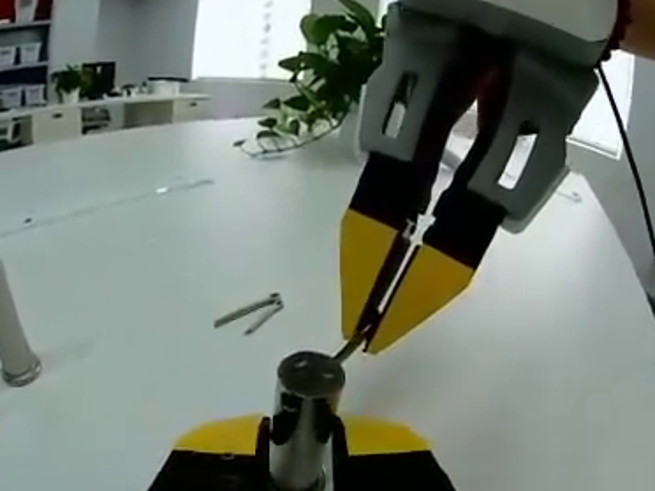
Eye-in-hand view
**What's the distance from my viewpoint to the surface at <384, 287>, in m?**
About 0.13 m from the camera.

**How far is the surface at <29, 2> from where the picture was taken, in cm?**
Approximately 278 cm.

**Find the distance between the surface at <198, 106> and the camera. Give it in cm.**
Approximately 308 cm.

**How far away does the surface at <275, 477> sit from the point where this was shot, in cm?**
Close to 11 cm.

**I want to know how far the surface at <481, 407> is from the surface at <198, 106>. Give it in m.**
roughly 3.44 m

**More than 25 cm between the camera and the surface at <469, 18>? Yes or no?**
no

